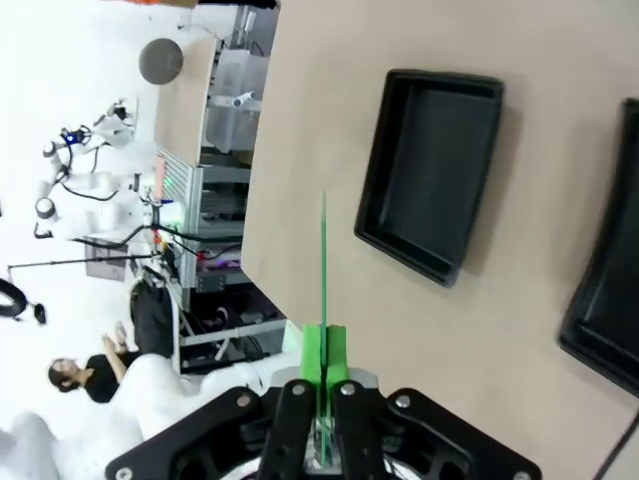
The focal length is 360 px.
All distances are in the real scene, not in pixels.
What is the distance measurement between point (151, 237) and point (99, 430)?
151.6cm

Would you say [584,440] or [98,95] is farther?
[98,95]

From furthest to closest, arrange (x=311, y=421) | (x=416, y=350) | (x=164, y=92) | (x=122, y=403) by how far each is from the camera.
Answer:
(x=164, y=92)
(x=122, y=403)
(x=416, y=350)
(x=311, y=421)

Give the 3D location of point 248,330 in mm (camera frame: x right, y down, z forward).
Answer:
(-421, 535, 2044)

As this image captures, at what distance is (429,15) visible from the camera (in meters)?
0.33

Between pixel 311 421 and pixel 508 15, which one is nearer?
pixel 311 421

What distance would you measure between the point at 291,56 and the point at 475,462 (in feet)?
2.03

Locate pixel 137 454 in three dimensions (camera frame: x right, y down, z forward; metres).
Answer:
(-0.048, 0.056, 0.074)

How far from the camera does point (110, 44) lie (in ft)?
7.49

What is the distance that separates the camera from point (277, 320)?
218.3 cm

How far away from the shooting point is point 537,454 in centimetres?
24.4

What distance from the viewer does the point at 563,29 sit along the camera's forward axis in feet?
0.71

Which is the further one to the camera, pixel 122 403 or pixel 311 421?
pixel 122 403

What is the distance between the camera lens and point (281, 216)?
59.5 cm

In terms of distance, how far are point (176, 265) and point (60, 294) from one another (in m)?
1.58

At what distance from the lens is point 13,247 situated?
2259 millimetres

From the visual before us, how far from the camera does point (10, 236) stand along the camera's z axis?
2222 millimetres

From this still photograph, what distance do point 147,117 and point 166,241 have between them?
5.187 ft

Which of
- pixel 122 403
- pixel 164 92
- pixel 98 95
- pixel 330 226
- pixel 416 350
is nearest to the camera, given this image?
pixel 416 350

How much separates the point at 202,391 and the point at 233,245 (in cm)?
161.4

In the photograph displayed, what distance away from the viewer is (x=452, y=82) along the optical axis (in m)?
0.29

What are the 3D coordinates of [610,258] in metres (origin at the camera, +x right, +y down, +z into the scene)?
(0.220, 0.012, 0.207)

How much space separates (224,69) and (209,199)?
843 mm
